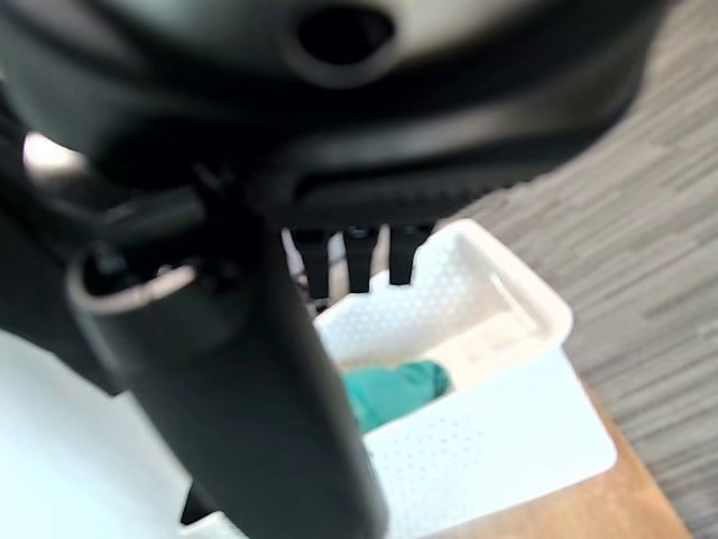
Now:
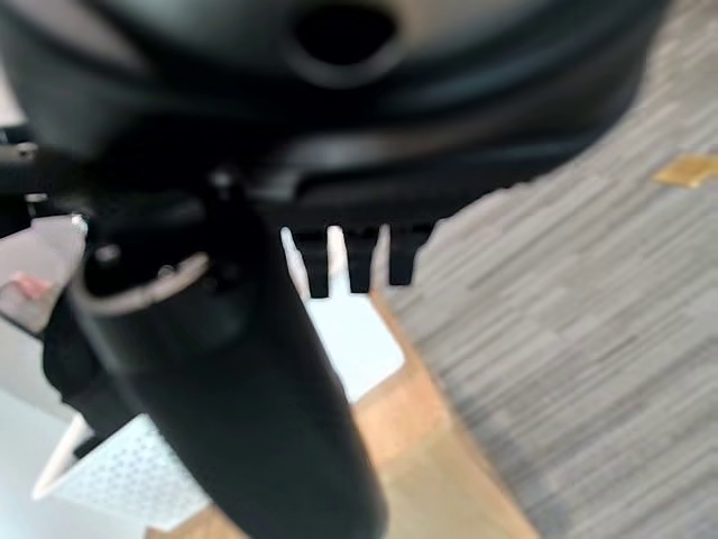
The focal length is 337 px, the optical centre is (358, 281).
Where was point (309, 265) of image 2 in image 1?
on the gripper
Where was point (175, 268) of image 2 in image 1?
on the gripper
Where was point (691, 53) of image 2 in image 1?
out of view
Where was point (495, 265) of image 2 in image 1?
[696, 290]
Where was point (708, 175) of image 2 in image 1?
out of view
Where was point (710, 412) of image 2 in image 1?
out of view
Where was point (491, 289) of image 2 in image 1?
[691, 323]
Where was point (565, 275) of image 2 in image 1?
out of view
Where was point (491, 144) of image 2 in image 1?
on the gripper
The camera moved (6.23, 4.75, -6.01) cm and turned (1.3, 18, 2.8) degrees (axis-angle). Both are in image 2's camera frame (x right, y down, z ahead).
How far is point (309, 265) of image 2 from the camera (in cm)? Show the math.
Same point in image 1: it moves with the camera, so can't triangulate
Estimated depth: about 11.0 cm
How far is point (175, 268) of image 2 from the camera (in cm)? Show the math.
Same point in image 1: it moves with the camera, so can't triangulate
Estimated depth: about 5.1 cm
